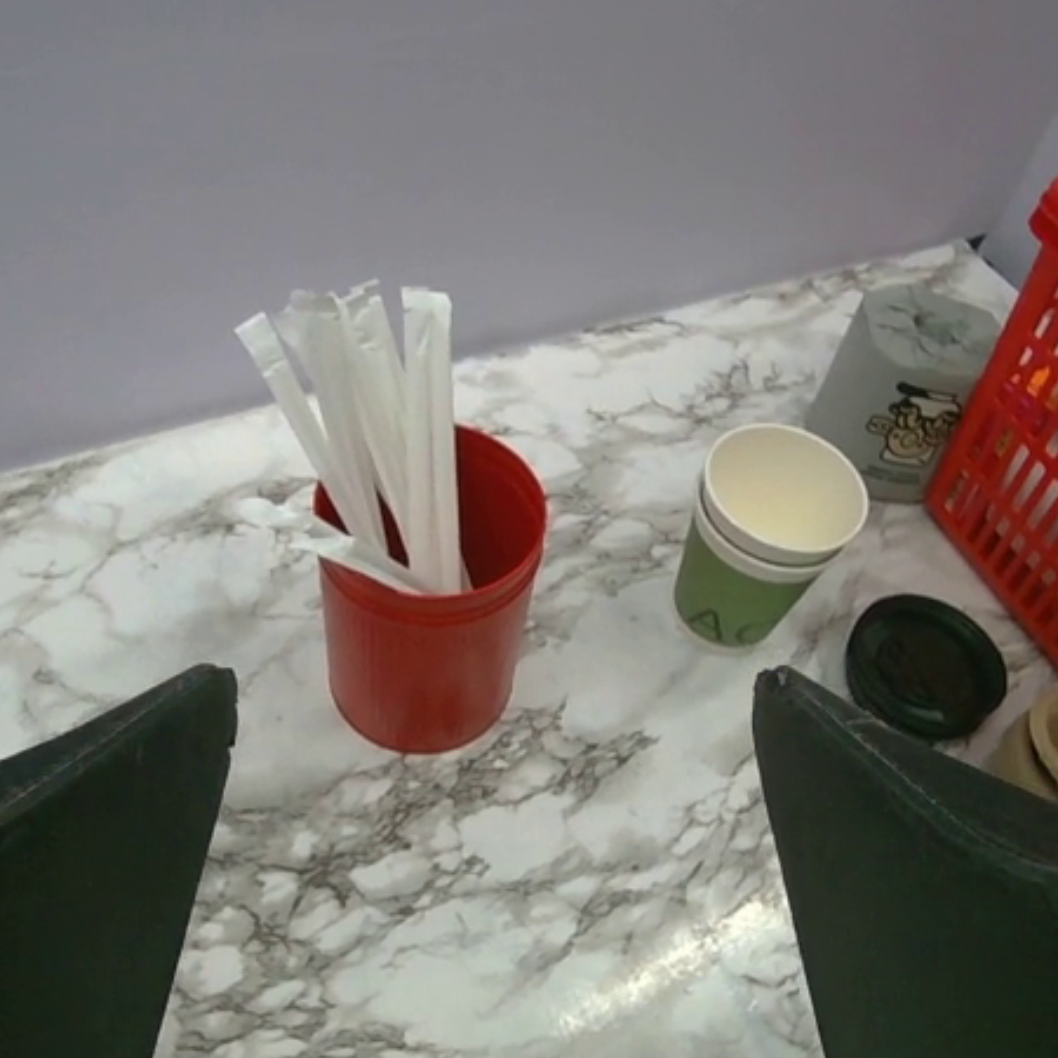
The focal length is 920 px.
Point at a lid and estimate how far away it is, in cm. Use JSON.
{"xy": [925, 666], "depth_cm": 55.8}
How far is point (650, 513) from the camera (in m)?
0.631
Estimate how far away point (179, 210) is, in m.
0.516
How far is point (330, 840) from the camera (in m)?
0.475
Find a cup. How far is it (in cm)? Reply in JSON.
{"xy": [417, 666], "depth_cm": 43.2}
